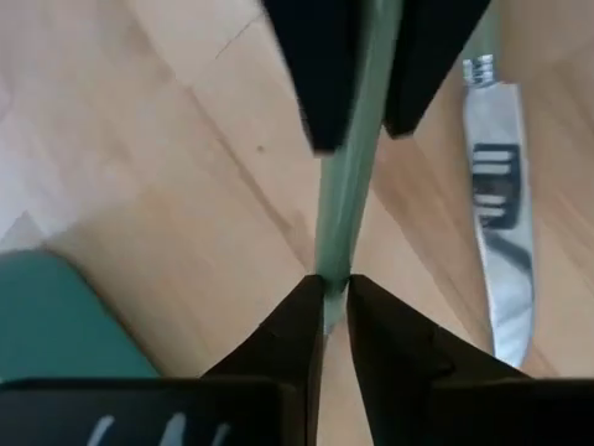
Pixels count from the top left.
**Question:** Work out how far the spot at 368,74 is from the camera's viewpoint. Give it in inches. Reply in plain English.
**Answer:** From the viewpoint of this photo, the spot at 368,74 is 3.1 in away.

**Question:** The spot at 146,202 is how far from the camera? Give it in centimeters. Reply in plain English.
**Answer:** The estimated depth of the spot at 146,202 from the camera is 20.8 cm.

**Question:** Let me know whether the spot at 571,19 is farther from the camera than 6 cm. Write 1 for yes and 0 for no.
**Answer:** 1

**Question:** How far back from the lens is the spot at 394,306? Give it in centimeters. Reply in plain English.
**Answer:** The distance between the lens and the spot at 394,306 is 8.3 cm.

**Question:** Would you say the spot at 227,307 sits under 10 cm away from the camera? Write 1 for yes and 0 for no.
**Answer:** 0

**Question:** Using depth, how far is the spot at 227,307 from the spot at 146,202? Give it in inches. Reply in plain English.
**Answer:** The real-world distance between the spot at 227,307 and the spot at 146,202 is approximately 2.7 in.

